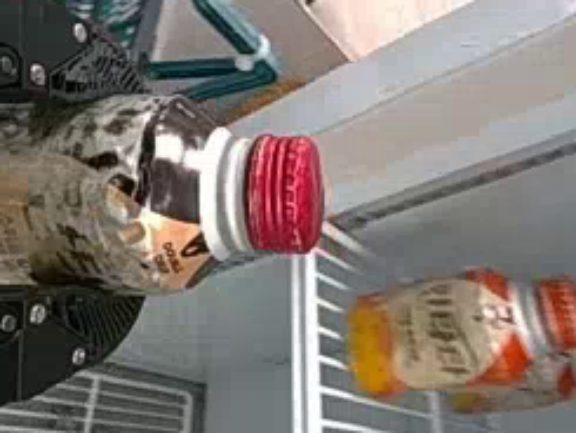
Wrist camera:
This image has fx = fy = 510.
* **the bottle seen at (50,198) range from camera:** 6 in
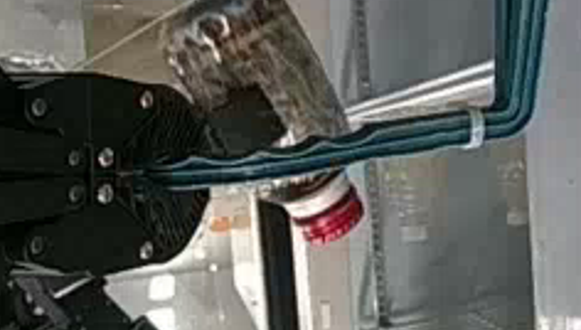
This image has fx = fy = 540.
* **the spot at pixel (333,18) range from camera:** 27 in
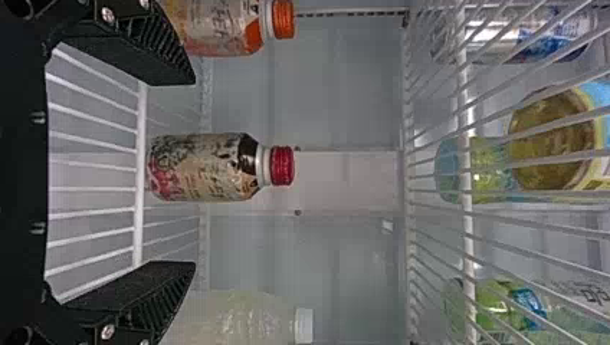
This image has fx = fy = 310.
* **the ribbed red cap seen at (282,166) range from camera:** 11 in
